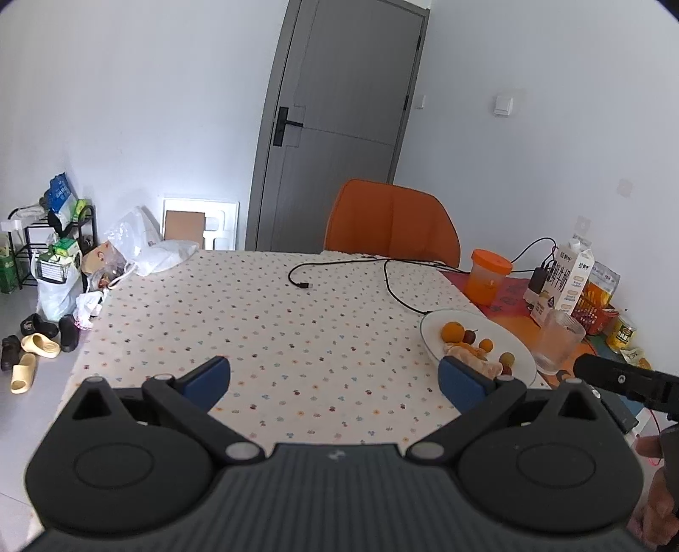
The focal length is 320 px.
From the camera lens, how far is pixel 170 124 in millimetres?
1418

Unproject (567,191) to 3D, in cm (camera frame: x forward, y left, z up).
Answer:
(82.0, -78.4, 31.2)

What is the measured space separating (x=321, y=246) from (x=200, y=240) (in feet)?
2.548

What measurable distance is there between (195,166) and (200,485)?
73.35 inches

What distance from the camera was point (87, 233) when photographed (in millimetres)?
1466

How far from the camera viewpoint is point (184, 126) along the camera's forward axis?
1.452 metres

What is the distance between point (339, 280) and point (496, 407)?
56.6 centimetres

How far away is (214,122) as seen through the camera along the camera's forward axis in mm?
1499

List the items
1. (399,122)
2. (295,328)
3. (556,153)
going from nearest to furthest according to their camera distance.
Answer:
(295,328) → (556,153) → (399,122)

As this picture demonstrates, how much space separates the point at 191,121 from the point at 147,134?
0.271 meters

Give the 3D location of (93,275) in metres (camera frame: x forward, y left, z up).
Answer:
(1.385, 1.356, 0.046)

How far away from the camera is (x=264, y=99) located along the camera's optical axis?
1.520 metres

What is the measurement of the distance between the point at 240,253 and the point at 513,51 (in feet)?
4.509

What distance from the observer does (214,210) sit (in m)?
1.716

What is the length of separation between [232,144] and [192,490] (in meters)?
1.841

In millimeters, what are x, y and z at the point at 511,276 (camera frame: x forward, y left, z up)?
(1057, -662, 28)

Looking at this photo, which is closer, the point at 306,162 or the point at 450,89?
the point at 450,89

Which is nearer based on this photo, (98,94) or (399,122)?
(98,94)

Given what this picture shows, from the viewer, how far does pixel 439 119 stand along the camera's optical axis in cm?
148.0

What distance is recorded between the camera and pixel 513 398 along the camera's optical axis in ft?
0.253

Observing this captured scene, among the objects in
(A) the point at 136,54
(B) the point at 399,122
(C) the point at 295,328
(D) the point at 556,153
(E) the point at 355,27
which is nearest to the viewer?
(C) the point at 295,328

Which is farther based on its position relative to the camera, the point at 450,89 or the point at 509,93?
the point at 450,89

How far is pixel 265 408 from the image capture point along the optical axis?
0.318m
